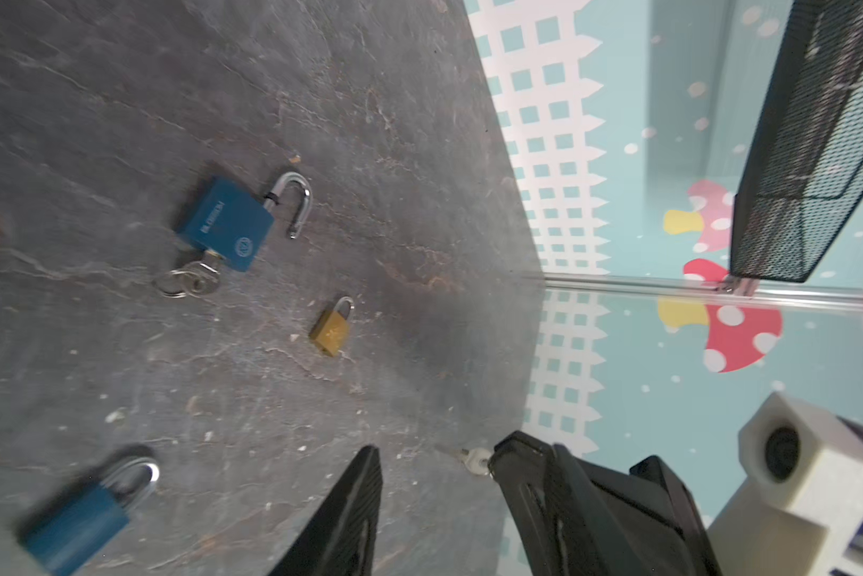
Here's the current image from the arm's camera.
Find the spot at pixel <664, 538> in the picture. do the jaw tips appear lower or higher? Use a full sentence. In the picture, the jaw tips appear higher than the spot at pixel <664, 538>.
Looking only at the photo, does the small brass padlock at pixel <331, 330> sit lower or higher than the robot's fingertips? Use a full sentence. In the photo, the small brass padlock at pixel <331, 330> appears higher than the robot's fingertips.
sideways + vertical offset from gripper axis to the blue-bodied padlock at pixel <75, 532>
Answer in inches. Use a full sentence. Aligning the claw with the blue-bodied padlock at pixel <75, 532> in the end effector's frame takes 6.1in to the left and 2.7in down.
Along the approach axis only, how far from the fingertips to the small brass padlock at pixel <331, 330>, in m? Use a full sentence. Ignoring sideways offset, the small brass padlock at pixel <331, 330> is ahead of the fingertips along the approach axis by 0.153m.
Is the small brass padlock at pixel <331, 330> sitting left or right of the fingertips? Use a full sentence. In the photo, the small brass padlock at pixel <331, 330> is found to the left of the gripper.
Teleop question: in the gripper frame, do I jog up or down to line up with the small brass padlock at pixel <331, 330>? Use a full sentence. In the tool frame, the vertical direction toward the small brass padlock at pixel <331, 330> is down.
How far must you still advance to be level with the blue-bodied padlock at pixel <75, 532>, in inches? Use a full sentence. The along-axis distance from the fingertips to the blue-bodied padlock at pixel <75, 532> works out to 0.9in.
